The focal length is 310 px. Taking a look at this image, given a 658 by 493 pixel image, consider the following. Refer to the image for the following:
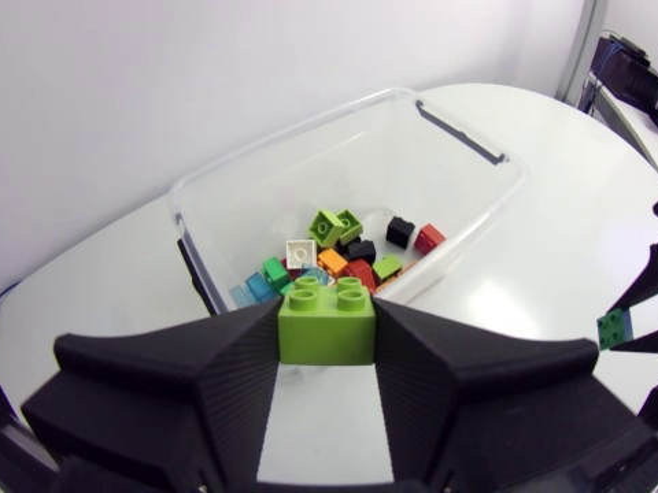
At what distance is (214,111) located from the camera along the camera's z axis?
444 mm

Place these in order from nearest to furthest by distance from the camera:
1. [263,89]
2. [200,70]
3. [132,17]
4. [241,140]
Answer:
1. [132,17]
2. [200,70]
3. [263,89]
4. [241,140]

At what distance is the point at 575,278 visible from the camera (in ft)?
1.18

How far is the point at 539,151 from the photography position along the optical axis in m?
0.52

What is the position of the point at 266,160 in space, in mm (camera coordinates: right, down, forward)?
(-59, -80, 279)

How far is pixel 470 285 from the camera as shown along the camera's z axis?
14.58 inches

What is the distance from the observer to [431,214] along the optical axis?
38.5 centimetres

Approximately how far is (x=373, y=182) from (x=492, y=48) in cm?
70.4

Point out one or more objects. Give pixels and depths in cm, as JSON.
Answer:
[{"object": "lime duplo brick", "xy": [326, 315], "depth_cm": 9.7}]

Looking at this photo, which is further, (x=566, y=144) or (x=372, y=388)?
(x=566, y=144)

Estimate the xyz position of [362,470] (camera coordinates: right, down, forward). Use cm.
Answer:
(3.5, 23.1, 25.8)

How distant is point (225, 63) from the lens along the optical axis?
1.286 feet

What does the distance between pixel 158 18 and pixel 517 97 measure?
0.82 metres

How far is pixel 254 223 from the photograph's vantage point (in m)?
0.32

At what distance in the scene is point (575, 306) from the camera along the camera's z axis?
33.6 centimetres

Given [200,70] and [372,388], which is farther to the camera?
[200,70]

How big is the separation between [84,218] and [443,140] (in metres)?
0.57

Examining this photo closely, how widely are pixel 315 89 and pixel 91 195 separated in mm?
445
